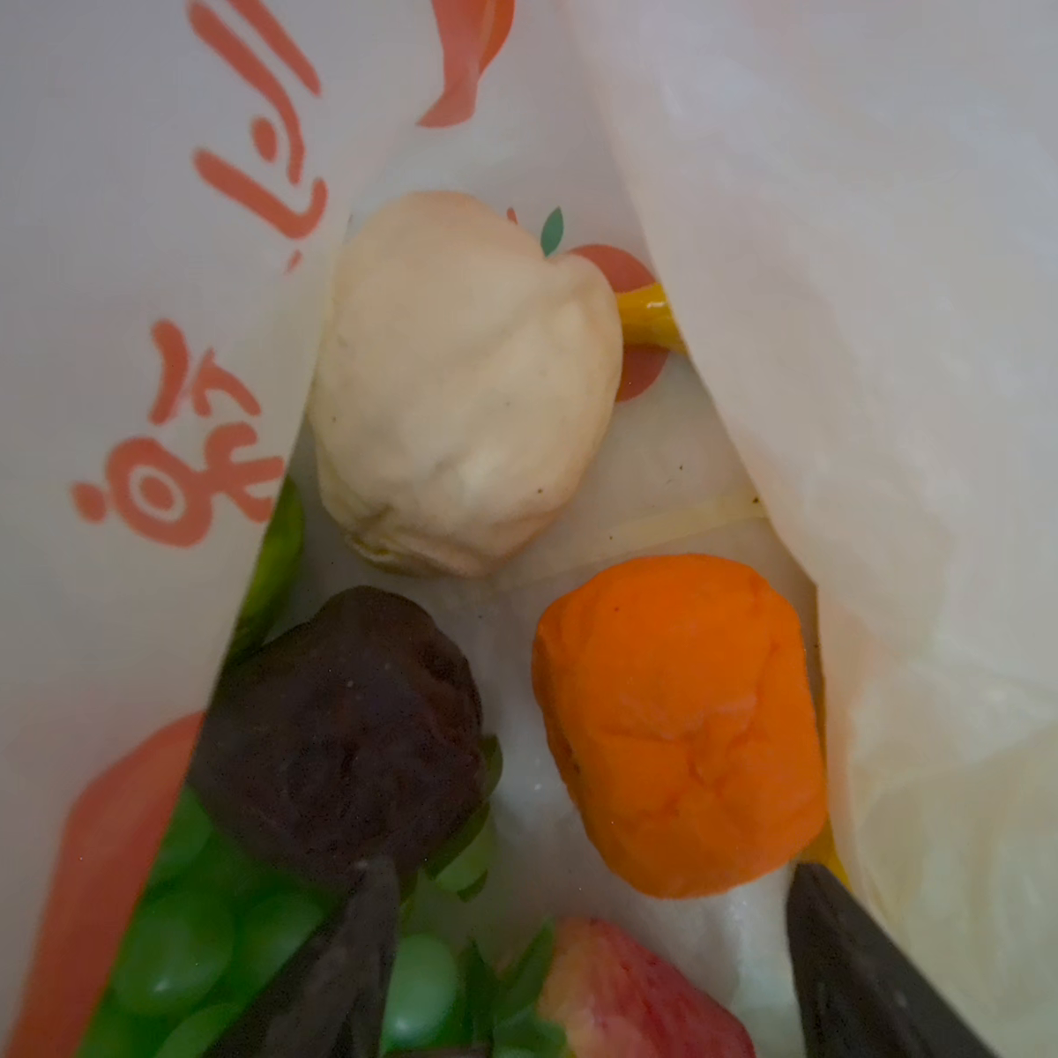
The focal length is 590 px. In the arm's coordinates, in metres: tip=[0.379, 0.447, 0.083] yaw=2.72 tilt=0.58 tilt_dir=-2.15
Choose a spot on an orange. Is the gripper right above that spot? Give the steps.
Orange: pixel (681, 724)
Going straight down, the gripper lands at: (573, 831)
Error right in the picture ≈ 0.020 m
Error up in the picture ≈ 0.022 m
Picture right, in the arm's axes = (cos(yaw), sin(yaw)) = (cos(2.72), sin(2.72)) = (-0.912, 0.409)
Picture up, in the arm's axes = (-sin(yaw), cos(yaw)) = (-0.409, -0.912)
Move = error right × picture right + error up × picture up = 0.020 × (-0.912, 0.409) + 0.022 × (-0.409, -0.912) = (-0.027, -0.012) m
Goal = tip + move = (0.379, 0.447) + (-0.027, -0.012) = (0.352, 0.435) m
Length of the move = √((-0.027)² + (-0.012)²) = 0.030 m
Lined up (within 0.02 m)? 0.030 ≥ 0.02, so no
